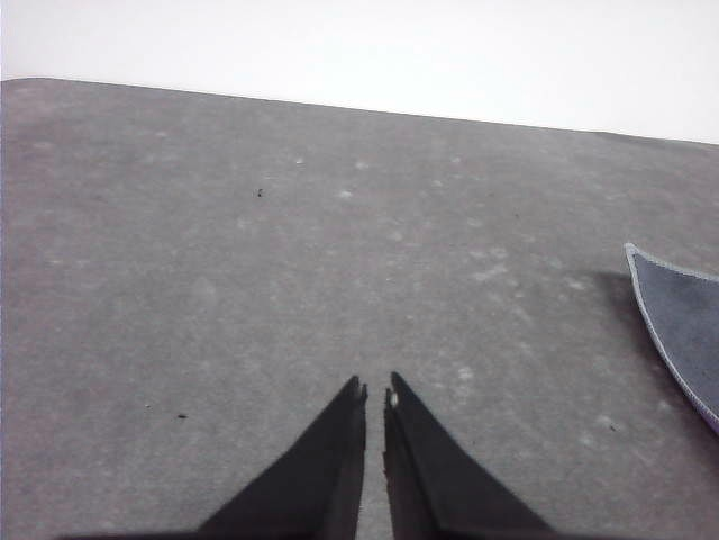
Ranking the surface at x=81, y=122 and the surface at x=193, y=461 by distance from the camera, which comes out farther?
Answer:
The surface at x=81, y=122
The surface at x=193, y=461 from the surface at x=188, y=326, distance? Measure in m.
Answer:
Roughly 0.094m
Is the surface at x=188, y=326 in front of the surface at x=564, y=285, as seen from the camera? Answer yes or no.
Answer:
Yes
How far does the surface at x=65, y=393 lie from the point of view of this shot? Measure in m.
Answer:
Roughly 0.251m
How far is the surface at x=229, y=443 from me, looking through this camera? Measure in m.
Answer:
Roughly 0.238m
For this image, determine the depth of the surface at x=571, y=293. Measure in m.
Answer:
Roughly 0.383m
